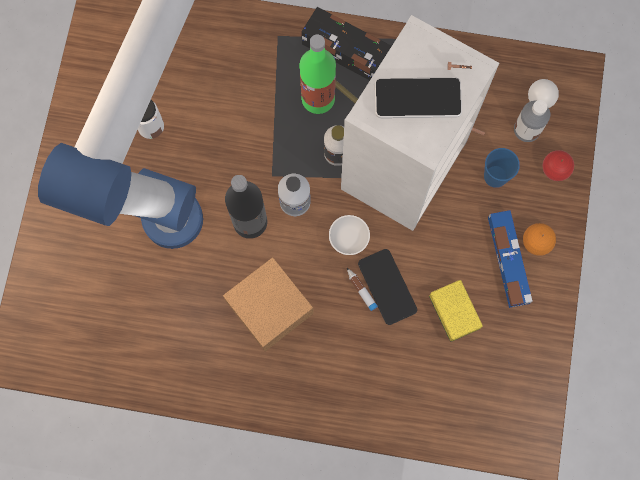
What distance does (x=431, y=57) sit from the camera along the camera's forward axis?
182.8cm

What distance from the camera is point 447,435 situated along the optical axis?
2099 millimetres

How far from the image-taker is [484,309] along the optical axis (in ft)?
7.09

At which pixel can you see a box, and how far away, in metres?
[509,259], 2.151 metres

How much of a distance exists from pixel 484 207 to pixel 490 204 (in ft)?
0.05

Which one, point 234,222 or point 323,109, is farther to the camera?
point 323,109

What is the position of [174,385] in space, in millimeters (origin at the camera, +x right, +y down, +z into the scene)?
(-309, 309, 2126)

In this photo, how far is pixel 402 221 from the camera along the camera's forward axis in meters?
2.18

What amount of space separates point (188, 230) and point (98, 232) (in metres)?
0.21

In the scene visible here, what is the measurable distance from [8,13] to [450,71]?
1.91m

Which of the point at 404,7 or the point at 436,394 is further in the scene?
the point at 404,7

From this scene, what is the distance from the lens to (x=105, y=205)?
4.972 ft

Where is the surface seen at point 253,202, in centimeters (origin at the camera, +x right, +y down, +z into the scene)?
(-13.3, -7.5, 200.0)

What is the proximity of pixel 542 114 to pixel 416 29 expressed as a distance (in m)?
0.43

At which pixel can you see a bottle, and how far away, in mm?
(246, 207), 1998 mm

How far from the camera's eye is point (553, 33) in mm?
3189

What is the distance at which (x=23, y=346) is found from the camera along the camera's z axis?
84.54 inches

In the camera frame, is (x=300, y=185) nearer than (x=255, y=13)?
Yes

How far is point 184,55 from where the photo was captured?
2304 millimetres
